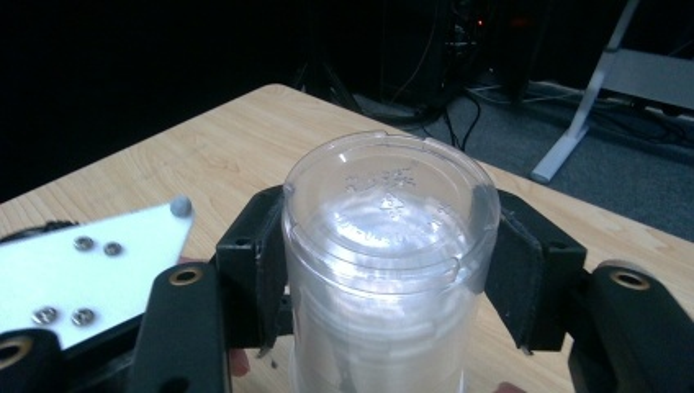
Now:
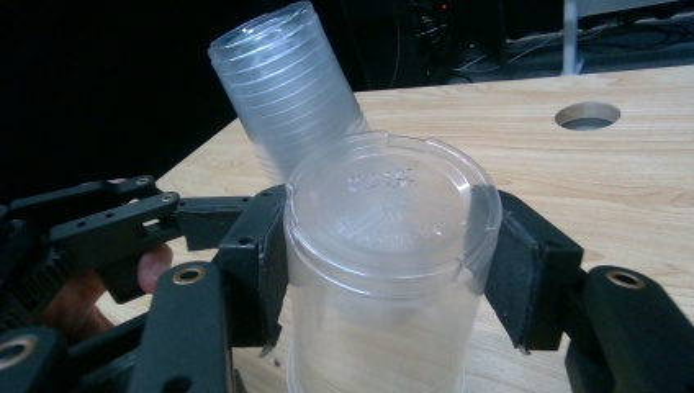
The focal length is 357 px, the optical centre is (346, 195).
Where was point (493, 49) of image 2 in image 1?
[512, 84]
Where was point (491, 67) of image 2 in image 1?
[503, 101]
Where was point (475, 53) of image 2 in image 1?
[491, 79]
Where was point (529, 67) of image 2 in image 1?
[537, 115]
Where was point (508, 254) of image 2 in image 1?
on the gripper
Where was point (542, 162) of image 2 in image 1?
hidden
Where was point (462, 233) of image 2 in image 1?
moved
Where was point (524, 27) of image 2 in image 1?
[546, 71]
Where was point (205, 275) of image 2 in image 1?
on the gripper
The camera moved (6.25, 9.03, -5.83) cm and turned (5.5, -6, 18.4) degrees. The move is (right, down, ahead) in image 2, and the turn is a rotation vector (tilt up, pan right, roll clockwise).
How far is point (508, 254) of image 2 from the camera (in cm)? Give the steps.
In image 1: it moves with the camera, so can't triangulate
Depth ≈ 8.1 cm
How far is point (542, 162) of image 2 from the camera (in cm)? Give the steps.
In image 1: hidden, so can't triangulate
Depth ≈ 29.7 cm
